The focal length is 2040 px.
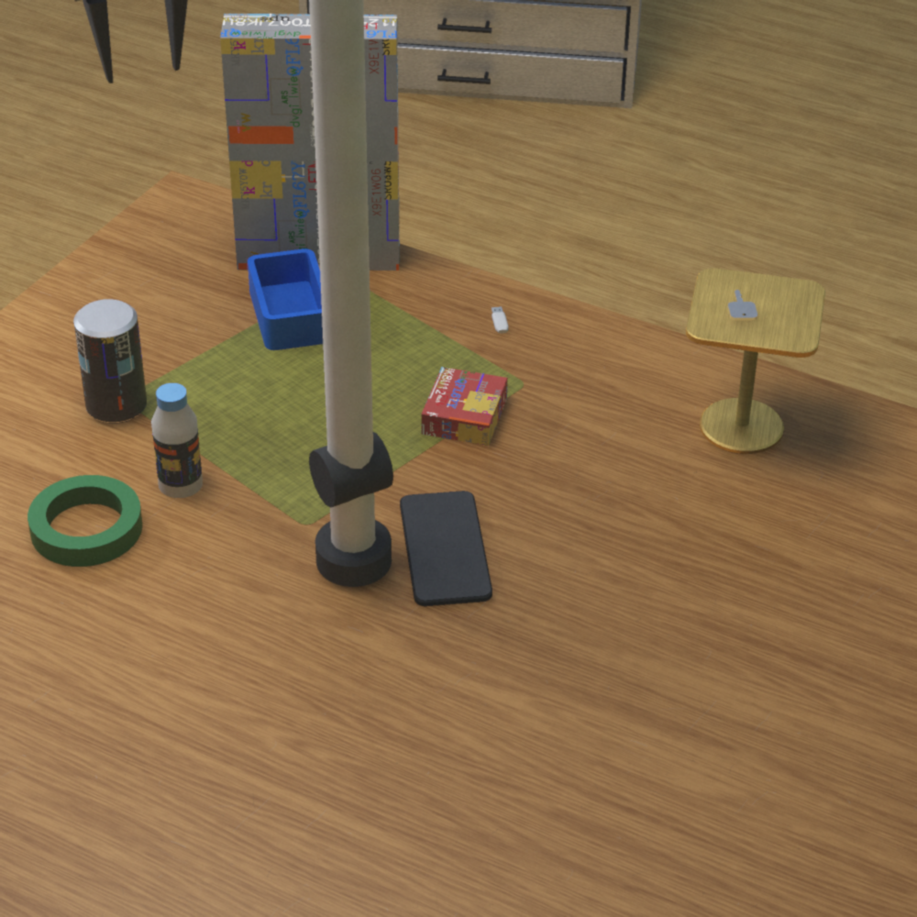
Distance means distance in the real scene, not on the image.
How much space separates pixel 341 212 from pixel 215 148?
2.155m

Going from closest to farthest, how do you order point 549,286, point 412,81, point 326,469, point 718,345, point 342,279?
point 342,279 < point 326,469 < point 718,345 < point 549,286 < point 412,81

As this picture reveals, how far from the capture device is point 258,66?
2240 mm

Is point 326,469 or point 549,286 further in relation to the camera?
point 549,286

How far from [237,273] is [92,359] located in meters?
0.321

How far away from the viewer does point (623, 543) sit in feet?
6.746

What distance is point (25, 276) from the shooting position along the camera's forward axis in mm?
3504

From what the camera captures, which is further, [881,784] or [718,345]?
[718,345]

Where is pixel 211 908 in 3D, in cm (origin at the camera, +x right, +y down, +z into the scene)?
(-20.6, 37.6, 170.6)

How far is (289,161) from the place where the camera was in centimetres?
231.9

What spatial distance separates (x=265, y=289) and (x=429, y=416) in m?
0.328

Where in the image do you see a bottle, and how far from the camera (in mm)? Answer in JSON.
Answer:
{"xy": [176, 443], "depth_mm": 2055}

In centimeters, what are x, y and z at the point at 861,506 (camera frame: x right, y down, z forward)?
(41.5, 5.0, 210.2)

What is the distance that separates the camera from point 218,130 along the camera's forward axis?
3876 mm

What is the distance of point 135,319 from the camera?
7.008 feet

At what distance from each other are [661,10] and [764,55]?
26.8 cm

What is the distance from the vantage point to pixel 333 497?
192.5cm

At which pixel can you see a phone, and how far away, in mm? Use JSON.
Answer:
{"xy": [445, 548], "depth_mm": 2035}

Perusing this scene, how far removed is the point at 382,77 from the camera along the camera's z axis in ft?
7.382
